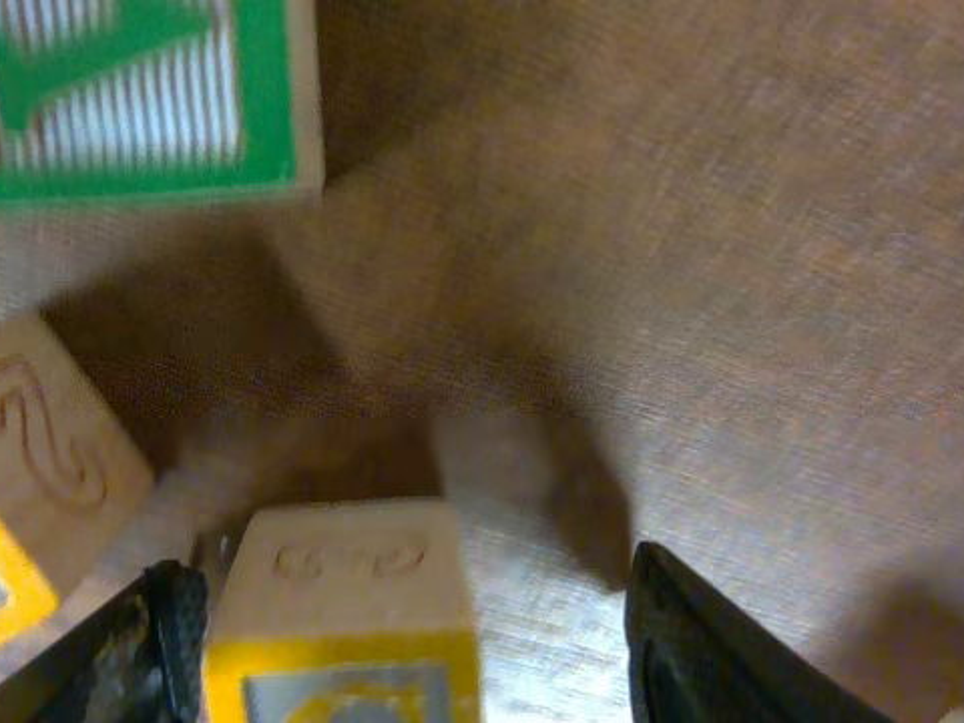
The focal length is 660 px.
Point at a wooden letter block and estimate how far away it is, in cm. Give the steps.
Location: (340, 639)
Edge pixels: (217, 611), (468, 611)
Apparent size = 468 - 217 = 251 px
Real size ≈ 2.8 cm
Depth = focal length × real size / apparent size = 660 × 2.8 / 251 = 7.4 cm
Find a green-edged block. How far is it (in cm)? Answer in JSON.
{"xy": [117, 99], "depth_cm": 5.5}
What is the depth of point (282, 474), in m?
0.10
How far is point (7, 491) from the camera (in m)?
0.07
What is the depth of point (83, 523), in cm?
7.6
